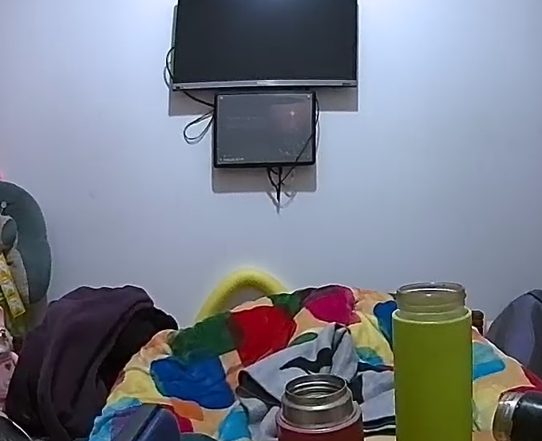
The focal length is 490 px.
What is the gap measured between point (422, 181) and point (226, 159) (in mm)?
839

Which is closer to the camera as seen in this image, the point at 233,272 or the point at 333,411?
the point at 333,411

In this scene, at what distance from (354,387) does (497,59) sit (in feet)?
5.95

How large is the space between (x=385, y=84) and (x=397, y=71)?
81mm

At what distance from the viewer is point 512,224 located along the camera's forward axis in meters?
2.07

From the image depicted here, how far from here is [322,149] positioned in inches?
79.84

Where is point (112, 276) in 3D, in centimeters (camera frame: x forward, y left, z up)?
(203.2, 69.1, -22.0)

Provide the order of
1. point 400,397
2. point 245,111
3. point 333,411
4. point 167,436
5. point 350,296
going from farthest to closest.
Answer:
point 245,111, point 350,296, point 400,397, point 333,411, point 167,436

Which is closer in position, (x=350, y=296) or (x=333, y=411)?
(x=333, y=411)

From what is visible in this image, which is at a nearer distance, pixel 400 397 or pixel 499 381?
pixel 400 397

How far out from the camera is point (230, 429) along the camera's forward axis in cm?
76.4

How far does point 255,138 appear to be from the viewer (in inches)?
76.90

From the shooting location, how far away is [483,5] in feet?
6.55

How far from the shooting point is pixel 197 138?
2.01 meters

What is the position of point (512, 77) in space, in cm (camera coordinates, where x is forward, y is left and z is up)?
(202.4, -108.4, 69.4)

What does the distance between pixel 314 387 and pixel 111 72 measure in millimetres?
1963

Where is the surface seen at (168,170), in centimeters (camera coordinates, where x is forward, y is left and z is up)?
(201.6, 43.3, 20.9)

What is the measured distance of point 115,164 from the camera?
200.5 centimetres

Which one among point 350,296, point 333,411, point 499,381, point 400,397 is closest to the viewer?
point 333,411

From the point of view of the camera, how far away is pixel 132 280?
2.04 metres

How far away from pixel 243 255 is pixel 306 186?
1.266ft

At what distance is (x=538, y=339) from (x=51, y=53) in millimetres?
2473

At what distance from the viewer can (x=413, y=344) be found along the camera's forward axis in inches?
13.44
